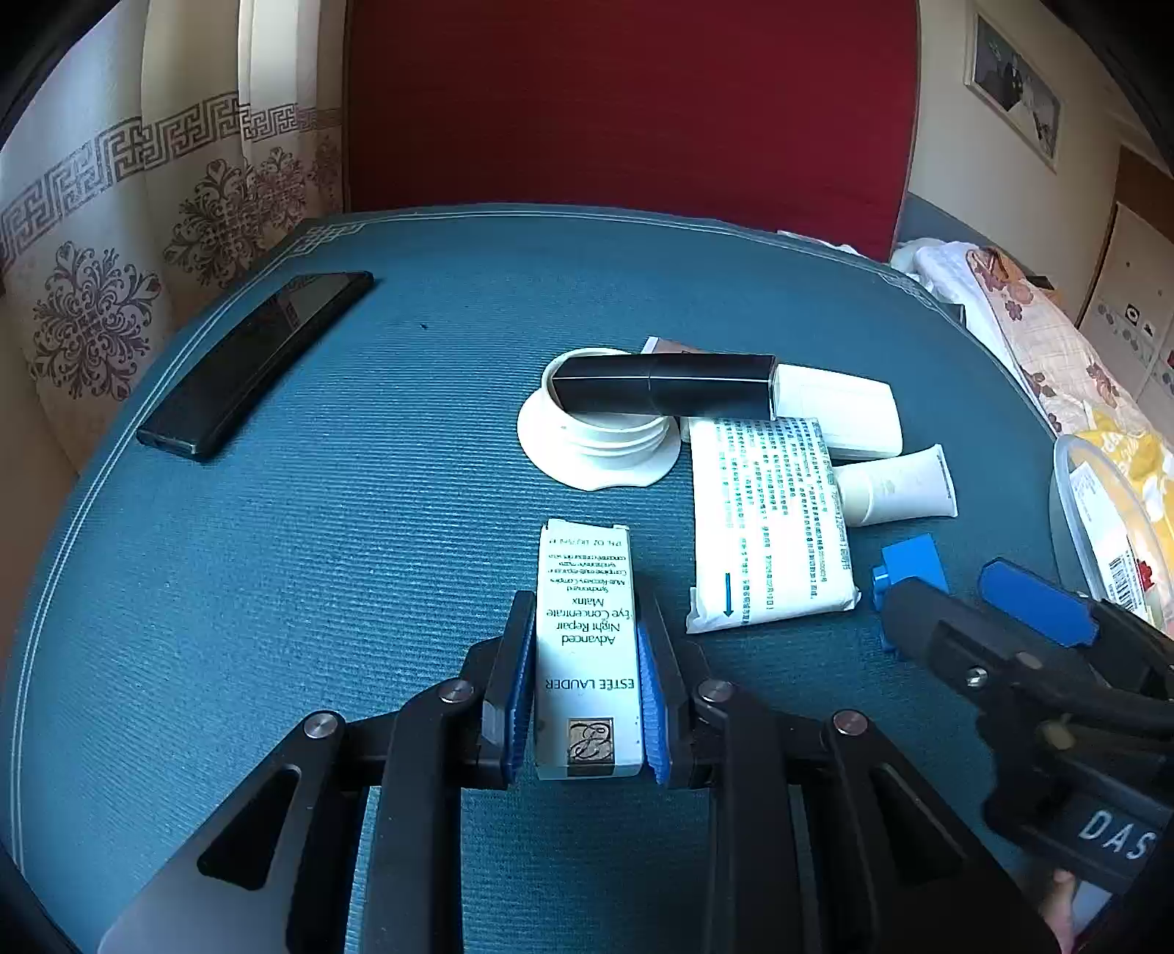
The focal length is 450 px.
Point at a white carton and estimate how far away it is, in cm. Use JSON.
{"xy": [588, 733], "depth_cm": 8.8}
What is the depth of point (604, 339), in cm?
22.5
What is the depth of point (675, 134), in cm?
86.1
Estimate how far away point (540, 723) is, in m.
0.09
